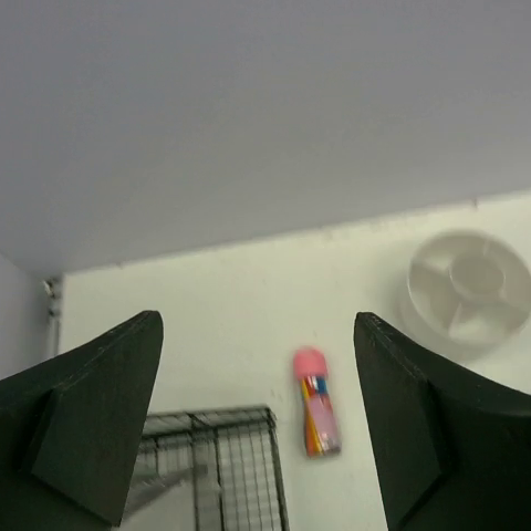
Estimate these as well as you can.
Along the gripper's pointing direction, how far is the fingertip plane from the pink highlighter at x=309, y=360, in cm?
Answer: About 17.3 cm along the axis.
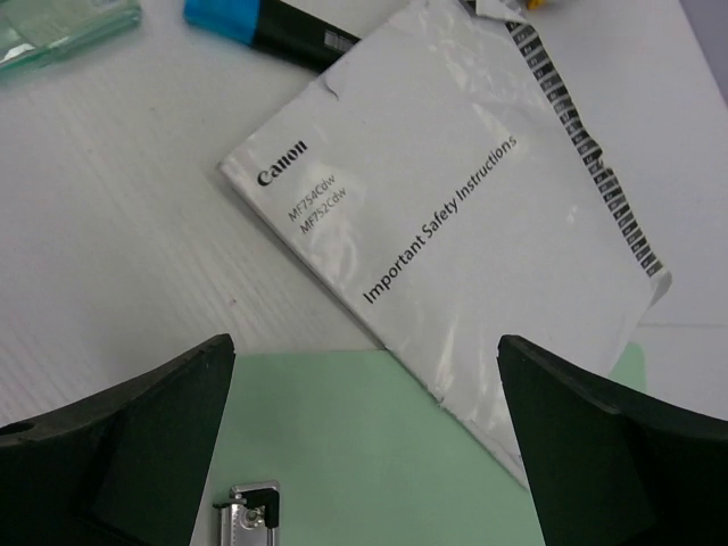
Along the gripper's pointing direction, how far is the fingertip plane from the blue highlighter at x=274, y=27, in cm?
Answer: About 15.3 cm along the axis.
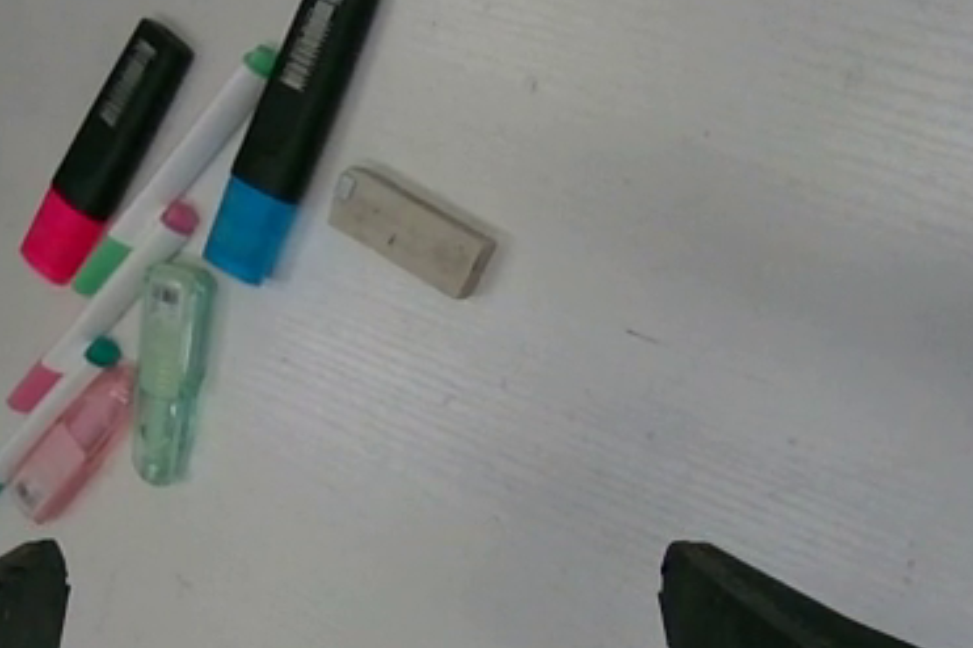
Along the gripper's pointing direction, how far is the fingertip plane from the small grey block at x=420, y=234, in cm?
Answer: About 17.3 cm along the axis.
